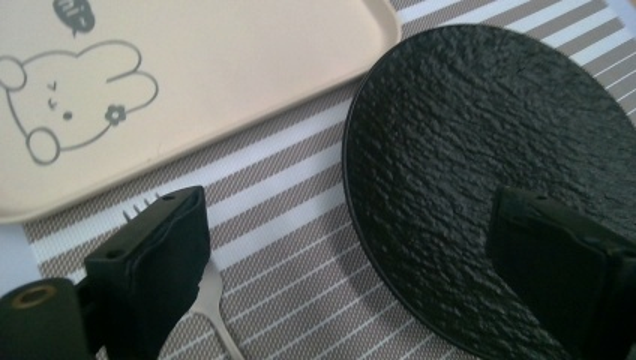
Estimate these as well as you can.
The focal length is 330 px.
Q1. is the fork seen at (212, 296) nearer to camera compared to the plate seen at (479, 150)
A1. yep

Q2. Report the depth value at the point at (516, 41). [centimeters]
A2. Estimated at 22.3 centimeters.

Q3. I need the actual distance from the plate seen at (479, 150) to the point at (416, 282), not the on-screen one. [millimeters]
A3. Around 98 millimeters, point to point.

